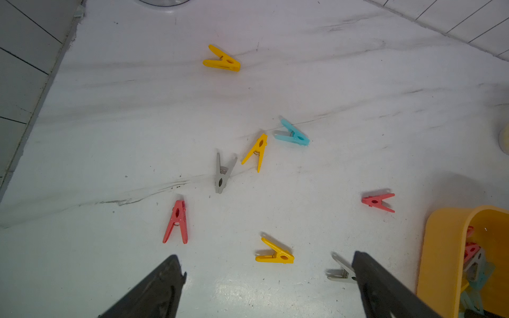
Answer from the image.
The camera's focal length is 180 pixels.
Q: If I slice the image with a vertical cut through the gripper, which piece, left or right, would contain the yellow clothespin at (227, 63)?
A: left
Q: Starting a slow upward pan at the bottom of the picture, which would a viewer see before the other: the grey clothespin at (223, 173) or the yellow clothespin at (227, 63)?
A: the grey clothespin
